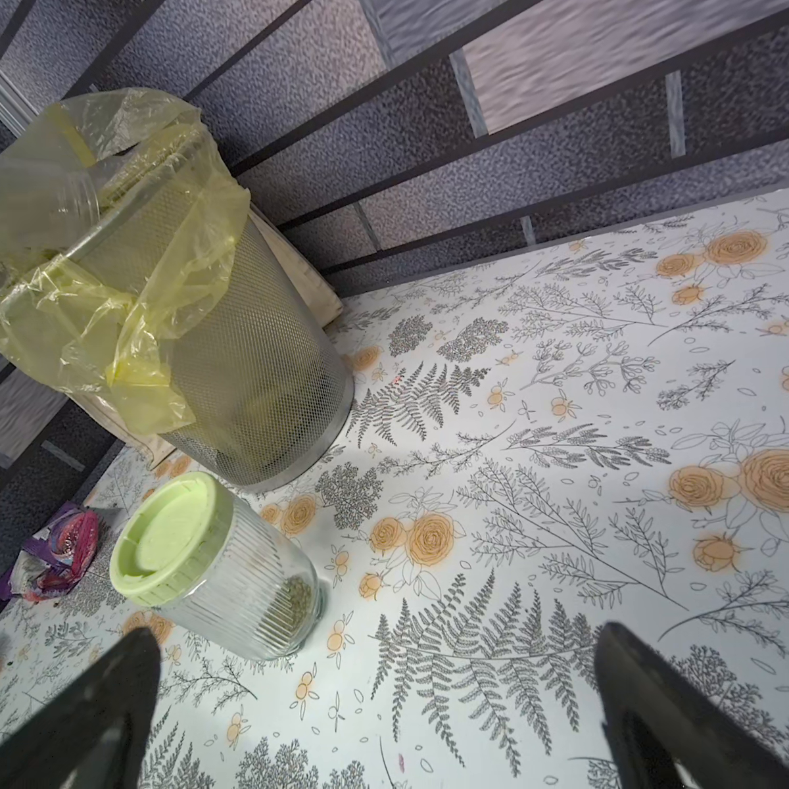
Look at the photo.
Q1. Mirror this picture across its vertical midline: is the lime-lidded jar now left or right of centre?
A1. Right.

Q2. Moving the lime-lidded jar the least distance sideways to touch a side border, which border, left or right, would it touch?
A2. Left.

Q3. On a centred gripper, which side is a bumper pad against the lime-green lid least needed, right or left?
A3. Right.

